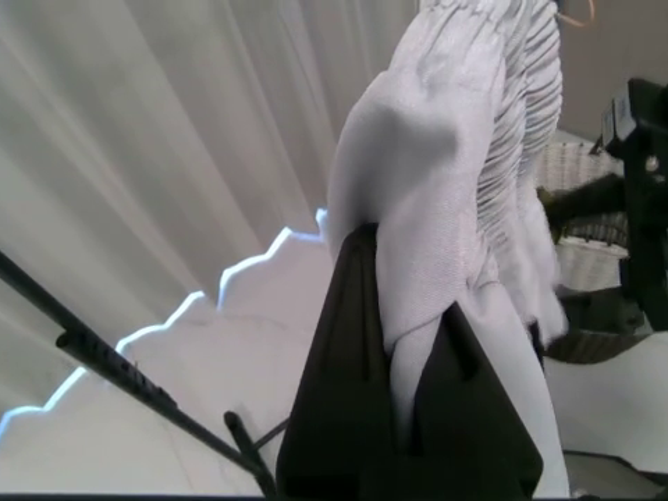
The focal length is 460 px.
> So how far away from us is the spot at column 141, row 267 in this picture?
I'd say 136.5 centimeters.
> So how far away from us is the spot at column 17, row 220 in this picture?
I'd say 108.6 centimeters.
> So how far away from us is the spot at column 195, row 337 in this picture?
I'd say 146.9 centimeters.
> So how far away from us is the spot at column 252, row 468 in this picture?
I'd say 107.0 centimeters.
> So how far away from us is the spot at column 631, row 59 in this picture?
I'd say 140.0 centimeters.
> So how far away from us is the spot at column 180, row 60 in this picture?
I'd say 108.5 centimeters.
